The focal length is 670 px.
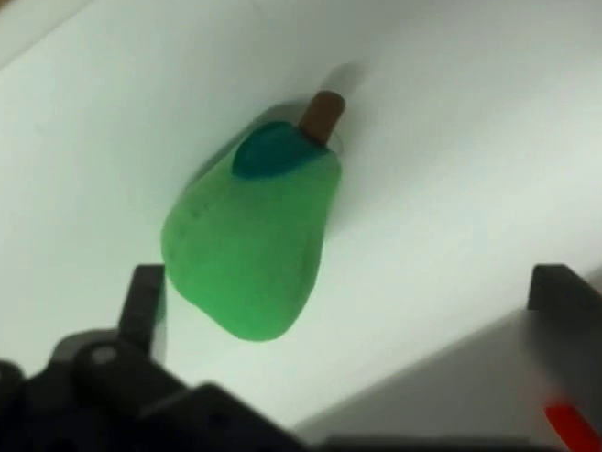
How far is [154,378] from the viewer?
0.352 ft

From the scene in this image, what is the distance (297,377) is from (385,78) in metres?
0.163

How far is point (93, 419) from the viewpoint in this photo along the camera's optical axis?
11.0 centimetres

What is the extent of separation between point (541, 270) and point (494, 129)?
0.149 metres

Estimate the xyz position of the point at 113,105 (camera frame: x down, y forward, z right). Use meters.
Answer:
(-0.048, 0.260, -0.075)

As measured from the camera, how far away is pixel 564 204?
325mm

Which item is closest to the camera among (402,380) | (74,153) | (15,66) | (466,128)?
(15,66)

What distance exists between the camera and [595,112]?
302 mm

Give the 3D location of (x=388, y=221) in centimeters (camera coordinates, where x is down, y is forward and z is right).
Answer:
(-0.2, 31.5, 3.9)

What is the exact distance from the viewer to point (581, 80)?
293 millimetres

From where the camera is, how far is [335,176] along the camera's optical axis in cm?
26.2

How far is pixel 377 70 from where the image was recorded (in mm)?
274

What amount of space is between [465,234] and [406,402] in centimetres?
10.6

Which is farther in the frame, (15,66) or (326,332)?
(326,332)

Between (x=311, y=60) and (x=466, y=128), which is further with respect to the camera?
(x=466, y=128)

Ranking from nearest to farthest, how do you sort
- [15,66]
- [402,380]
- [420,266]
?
[15,66] → [420,266] → [402,380]

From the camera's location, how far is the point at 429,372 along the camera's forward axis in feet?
1.209

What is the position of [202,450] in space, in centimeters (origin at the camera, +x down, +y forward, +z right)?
(2.9, 8.6, -1.3)

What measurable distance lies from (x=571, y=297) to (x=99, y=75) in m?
0.184

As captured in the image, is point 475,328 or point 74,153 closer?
point 74,153

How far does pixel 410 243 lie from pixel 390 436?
125 millimetres

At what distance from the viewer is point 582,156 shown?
313 mm

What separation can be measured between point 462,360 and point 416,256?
0.075 meters
